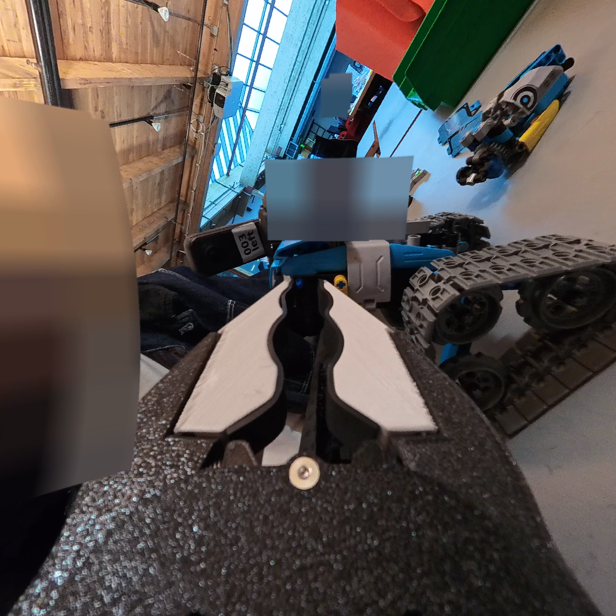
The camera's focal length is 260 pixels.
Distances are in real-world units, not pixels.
How far does pixel (586, 304) sit from pixel (377, 306)?
Answer: roughly 9.1 cm
Which is farther from the spot the photo was taken from, pixel (202, 415) or pixel (552, 483)?
Answer: pixel (552, 483)
From where this photo was taken, how far away is pixel (377, 306)?
Answer: roughly 15.7 cm
